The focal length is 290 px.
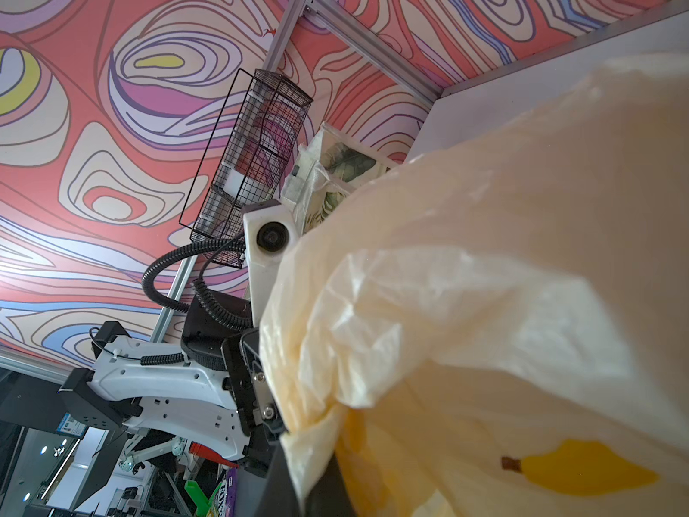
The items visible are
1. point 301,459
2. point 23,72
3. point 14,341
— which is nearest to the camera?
point 301,459

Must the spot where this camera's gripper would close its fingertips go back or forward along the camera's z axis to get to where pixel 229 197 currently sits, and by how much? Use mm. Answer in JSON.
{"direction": "forward", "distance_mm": 465}

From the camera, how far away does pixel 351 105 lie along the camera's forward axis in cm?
72.6

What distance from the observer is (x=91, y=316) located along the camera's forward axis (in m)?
0.661

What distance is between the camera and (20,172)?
0.543m

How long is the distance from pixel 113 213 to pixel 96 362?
1.476 feet

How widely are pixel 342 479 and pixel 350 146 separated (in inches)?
14.86

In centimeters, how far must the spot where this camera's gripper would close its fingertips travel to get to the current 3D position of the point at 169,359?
30.4

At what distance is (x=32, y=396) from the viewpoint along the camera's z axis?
0.702m

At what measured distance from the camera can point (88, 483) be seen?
775 mm

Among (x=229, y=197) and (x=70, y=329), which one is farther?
(x=70, y=329)

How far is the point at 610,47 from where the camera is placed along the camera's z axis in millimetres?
393

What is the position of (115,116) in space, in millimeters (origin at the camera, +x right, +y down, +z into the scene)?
(-507, -296, 575)

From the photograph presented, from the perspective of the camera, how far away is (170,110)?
0.605 meters

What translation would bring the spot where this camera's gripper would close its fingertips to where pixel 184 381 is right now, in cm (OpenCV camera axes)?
(-16.9, 8.1, 21.3)

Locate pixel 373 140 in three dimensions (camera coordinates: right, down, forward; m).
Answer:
(0.069, -0.287, 0.764)

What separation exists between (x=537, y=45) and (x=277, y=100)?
1.575 feet

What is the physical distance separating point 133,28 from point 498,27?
69.7cm

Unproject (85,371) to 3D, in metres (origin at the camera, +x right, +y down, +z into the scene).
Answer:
(-0.313, 0.128, 0.309)

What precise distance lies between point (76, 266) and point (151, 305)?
0.629 ft

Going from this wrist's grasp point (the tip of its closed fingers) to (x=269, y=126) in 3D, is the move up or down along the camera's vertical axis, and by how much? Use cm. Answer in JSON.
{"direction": "up", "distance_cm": 34.1}

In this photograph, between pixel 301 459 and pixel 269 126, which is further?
pixel 269 126

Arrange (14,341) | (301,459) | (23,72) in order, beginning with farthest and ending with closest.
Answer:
(14,341), (23,72), (301,459)

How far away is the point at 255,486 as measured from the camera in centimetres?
69.7

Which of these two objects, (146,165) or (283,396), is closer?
(283,396)

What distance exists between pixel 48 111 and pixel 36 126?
0.135ft

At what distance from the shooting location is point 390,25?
62.6 centimetres
